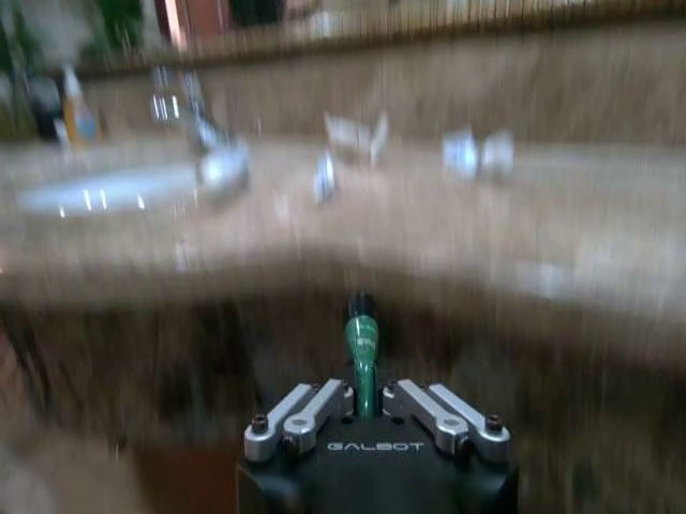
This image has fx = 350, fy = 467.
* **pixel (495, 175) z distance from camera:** 46.7 cm
